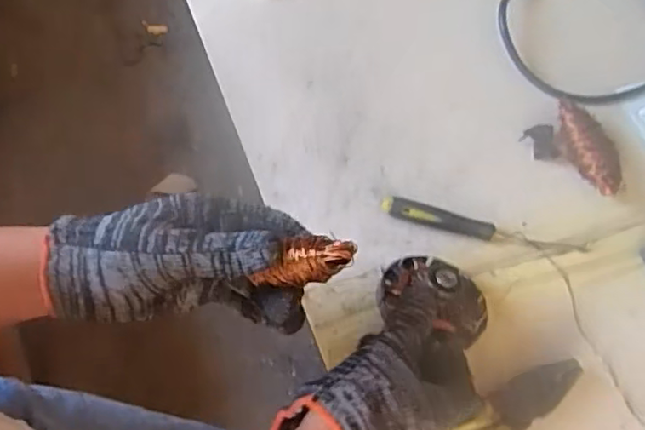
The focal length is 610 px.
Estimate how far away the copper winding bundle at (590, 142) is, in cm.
48.2
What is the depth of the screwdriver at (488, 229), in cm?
47.5
